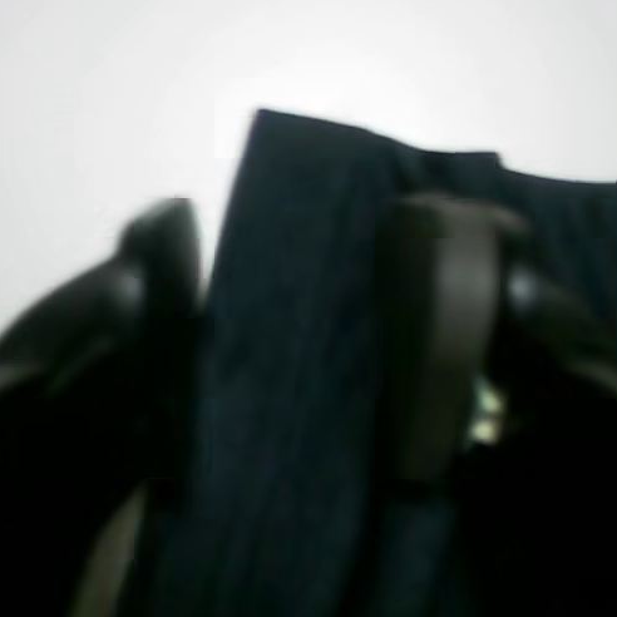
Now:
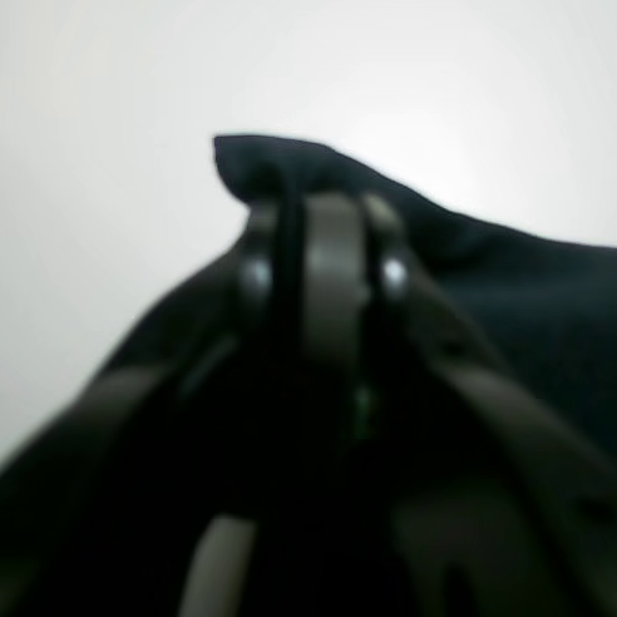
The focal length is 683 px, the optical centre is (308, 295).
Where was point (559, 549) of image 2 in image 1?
on the gripper
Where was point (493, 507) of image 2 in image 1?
on the gripper
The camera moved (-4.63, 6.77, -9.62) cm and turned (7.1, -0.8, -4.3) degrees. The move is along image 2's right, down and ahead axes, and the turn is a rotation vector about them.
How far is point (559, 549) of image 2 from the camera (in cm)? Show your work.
In image 1: it moves with the camera, so can't triangulate
Depth by eye ~ 6.0 cm
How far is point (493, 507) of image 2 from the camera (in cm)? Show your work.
In image 1: it moves with the camera, so can't triangulate
Depth by eye ~ 7.4 cm
